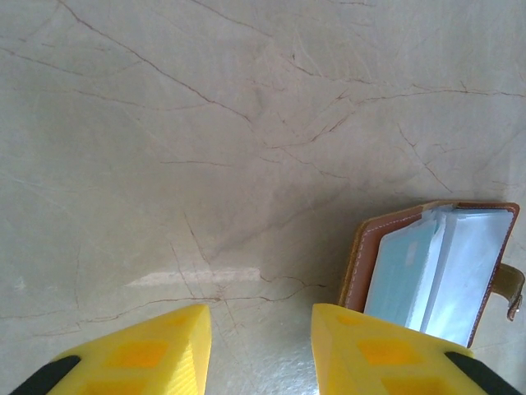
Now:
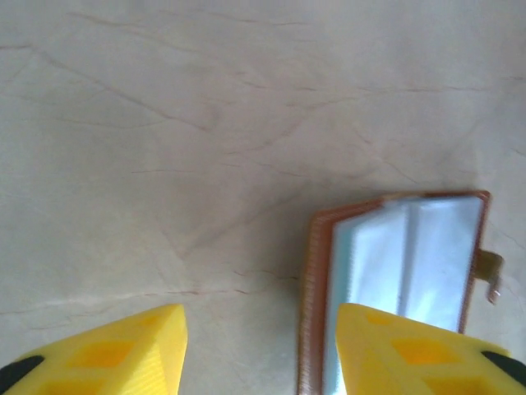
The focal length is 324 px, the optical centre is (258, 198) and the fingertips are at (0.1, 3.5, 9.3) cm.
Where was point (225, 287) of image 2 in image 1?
[249, 293]
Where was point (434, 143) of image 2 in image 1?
[474, 150]
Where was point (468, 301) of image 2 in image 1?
[481, 314]
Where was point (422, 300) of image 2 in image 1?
[443, 313]
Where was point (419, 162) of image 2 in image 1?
[457, 170]
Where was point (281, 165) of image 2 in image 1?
[322, 164]
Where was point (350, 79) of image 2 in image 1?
[404, 74]
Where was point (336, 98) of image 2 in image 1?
[387, 94]
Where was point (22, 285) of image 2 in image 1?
[28, 286]
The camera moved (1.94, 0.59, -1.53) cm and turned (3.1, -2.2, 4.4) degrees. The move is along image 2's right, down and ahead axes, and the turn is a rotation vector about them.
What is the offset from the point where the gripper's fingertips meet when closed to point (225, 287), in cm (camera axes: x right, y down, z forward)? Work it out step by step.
In image 1: (249, 293)
Lens distortion: small
Without the rotation = (249, 293) rotated by (-3.1, 2.2, -4.4) degrees = (270, 312)
Shift in x = 270 − 225 = 45 px
Pixels from centre = 270 − 258 = 12 px
Depth = (focal length × move right − pixels from centre × move ahead) ÷ shift = (324 × 1.94 − 12 × (-1.53)) ÷ 45 = (628.56 − (-18.36)) ÷ 45 = 646.92 ÷ 45 = 14.4 cm
Right of the camera = (x − centre x) × depth ÷ focal length = (225 − 258) × 14.4 ÷ 324 = -1.5 cm
Down from the camera = (y − centre y) × depth ÷ focal length = (287 − 198) × 14.4 ÷ 324 = 4.0 cm
Offset = (right, down, depth) − fingertips = (-1.5, 4.0, 14.4) − (0.1, 3.5, 9.3) = (-1.6, 0.5, 5.1) cm
Would the fingertips close on that exact spot? no
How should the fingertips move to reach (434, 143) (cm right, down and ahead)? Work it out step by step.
In image 1: (474, 150)
Lens distortion: small
Without the rotation = (474, 150) rotated by (-3.1, 2.2, -4.4) degrees = (487, 150)
Shift in x = 487 − 434 = 53 px
Pixels from centre = 487 − 258 = 229 px
Depth = (focal length × move right − pixels from centre × move ahead) ÷ shift = (324 × 1.94 − 229 × (-1.53)) ÷ 53 = (628.56 − (-350.37)) ÷ 53 = 978.93 ÷ 53 = 18.5 cm
Right of the camera ≈ 10.2 cm
Down from the camera ≈ -3.2 cm
Offset = (right, down, depth) − fingertips = (10.2, -3.2, 18.5) − (0.1, 3.5, 9.3) = (10.1, -6.7, 9.2) cm
Would the fingertips close on that exact spot? no
